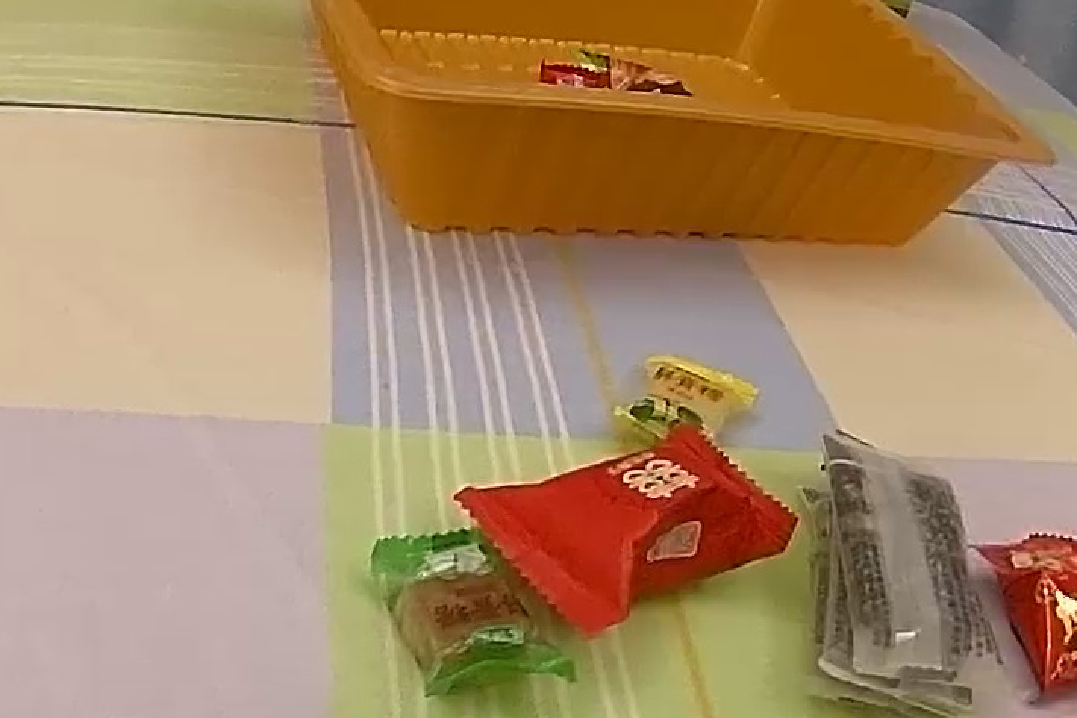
Quick check: width of the red packet at x=602, y=536?
Approximately 3.0 cm.
How far away from the viewer does the green-wrapped snack at x=458, y=605 sit?
The green-wrapped snack at x=458, y=605 sits about 22.1 cm away.
If I'm looking through this camera, how far away is the orange tray?
Roughly 33.7 cm from the viewpoint.
